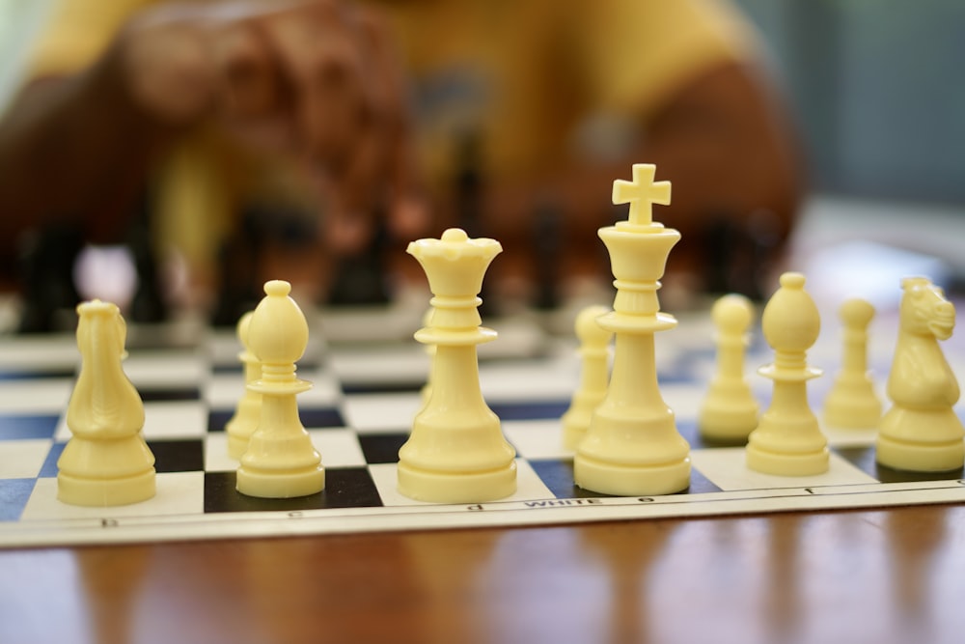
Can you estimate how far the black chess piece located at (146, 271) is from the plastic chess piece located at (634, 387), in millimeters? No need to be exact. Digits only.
345

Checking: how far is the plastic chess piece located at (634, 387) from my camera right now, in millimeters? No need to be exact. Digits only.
524

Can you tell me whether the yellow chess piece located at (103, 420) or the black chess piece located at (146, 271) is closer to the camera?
yellow chess piece

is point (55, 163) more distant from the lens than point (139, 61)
Yes.

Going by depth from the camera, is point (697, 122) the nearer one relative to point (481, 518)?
No.

